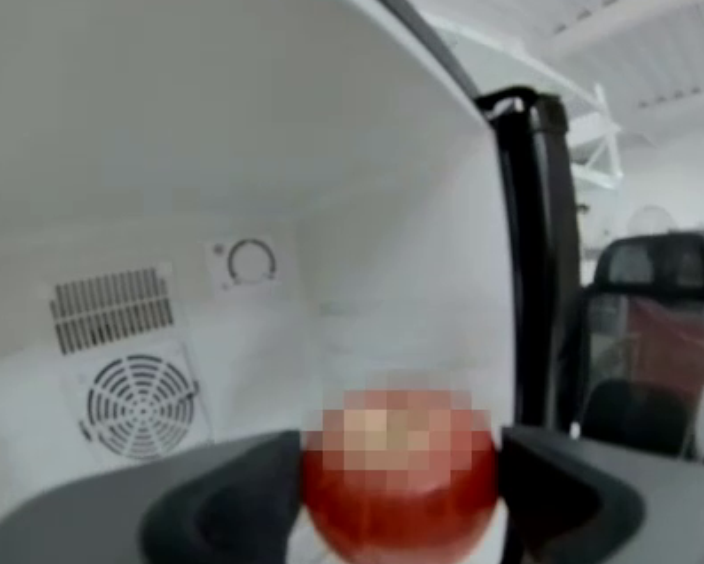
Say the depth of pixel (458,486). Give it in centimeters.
5.9cm
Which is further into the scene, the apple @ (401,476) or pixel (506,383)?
pixel (506,383)
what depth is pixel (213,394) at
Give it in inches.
8.4in
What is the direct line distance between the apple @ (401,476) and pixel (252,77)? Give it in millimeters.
134mm
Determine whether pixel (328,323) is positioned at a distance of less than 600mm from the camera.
yes
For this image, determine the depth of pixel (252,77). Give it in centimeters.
8.0cm
